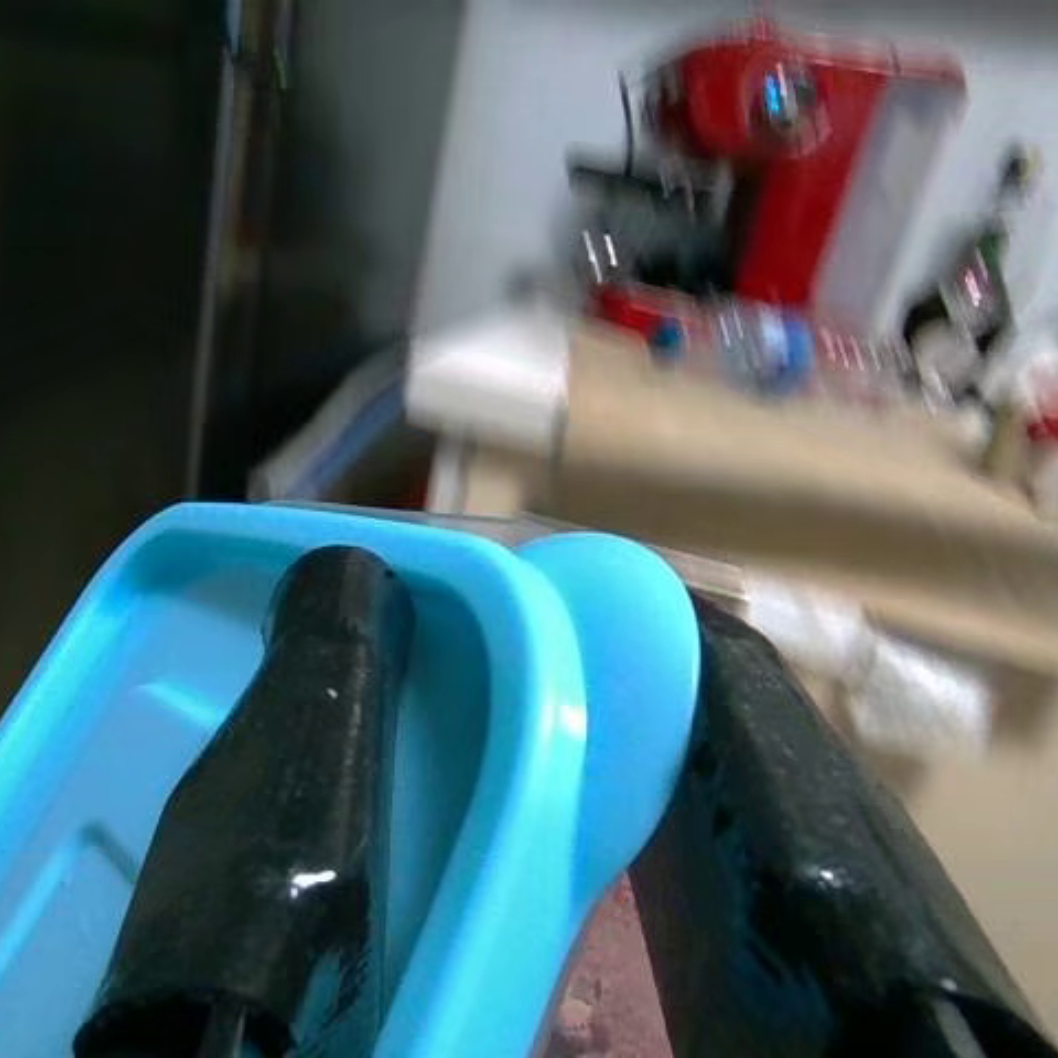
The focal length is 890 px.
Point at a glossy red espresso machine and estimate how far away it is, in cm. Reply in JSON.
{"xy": [827, 126], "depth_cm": 74.8}
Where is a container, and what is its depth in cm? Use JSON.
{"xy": [552, 666], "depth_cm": 7.6}
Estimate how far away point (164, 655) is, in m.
0.138
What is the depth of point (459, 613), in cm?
9.0
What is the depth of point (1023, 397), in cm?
50.2
